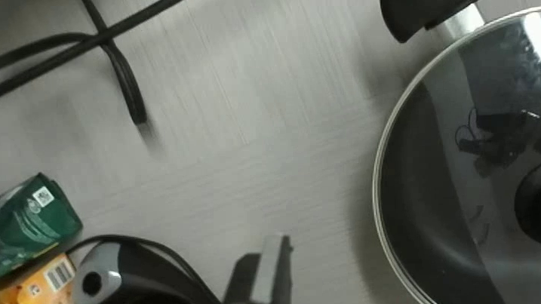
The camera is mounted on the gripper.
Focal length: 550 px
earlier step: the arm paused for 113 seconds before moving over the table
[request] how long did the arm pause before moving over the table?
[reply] 113 seconds
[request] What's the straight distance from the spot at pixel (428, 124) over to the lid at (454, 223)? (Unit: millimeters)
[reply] Straight-line distance, the spot at pixel (428, 124) to the lid at (454, 223): 79 mm.
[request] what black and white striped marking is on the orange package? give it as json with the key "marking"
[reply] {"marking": "barcode"}
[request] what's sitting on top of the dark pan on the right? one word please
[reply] lid
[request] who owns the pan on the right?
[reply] can't tell from the photo
